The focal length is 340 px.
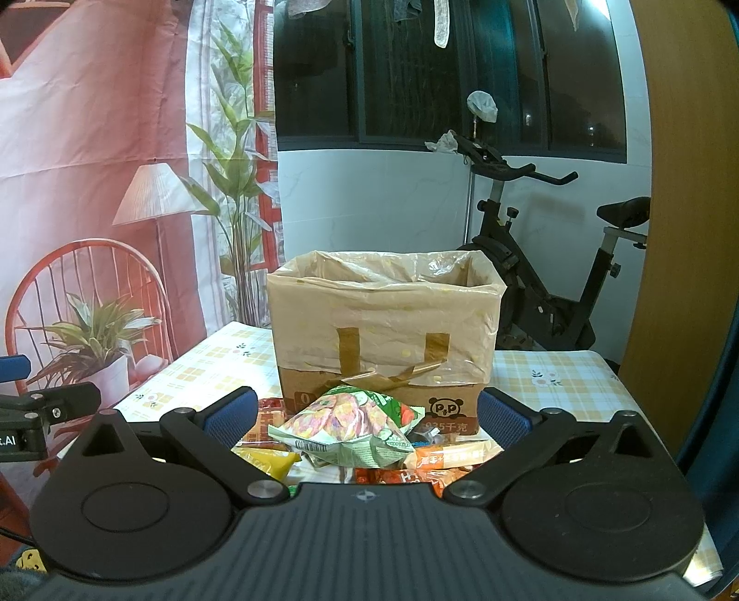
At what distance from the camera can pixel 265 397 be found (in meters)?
0.552

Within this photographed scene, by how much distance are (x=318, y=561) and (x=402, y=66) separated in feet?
6.672

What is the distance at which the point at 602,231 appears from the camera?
1.176 m

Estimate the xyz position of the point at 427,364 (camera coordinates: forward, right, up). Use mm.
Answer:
(415, 76, -73)

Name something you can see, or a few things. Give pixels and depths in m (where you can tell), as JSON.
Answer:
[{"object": "exercise bike", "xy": [544, 296], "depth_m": 1.196}, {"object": "cardboard box", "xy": [384, 333], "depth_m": 0.416}, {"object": "puffy green chip bag", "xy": [350, 429], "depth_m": 0.332}, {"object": "wooden panel", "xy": [679, 231]}, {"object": "yellow packet", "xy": [267, 458], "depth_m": 0.354}]

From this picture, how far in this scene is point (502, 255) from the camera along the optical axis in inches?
55.03

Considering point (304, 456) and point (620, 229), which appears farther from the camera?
point (620, 229)

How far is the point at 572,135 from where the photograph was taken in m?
1.283

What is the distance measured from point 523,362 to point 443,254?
0.279 metres

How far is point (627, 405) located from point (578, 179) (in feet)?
3.851

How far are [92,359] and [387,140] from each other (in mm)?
1592

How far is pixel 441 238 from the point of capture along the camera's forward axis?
1.790 metres

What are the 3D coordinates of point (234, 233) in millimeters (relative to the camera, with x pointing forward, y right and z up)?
(876, -356, 195)

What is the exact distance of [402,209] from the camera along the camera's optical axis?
1632mm

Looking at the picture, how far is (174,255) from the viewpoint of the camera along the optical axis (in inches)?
27.15

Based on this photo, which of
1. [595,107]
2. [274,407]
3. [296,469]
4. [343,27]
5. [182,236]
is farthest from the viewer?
[343,27]

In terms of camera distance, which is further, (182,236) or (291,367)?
(182,236)

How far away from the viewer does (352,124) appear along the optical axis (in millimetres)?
1529
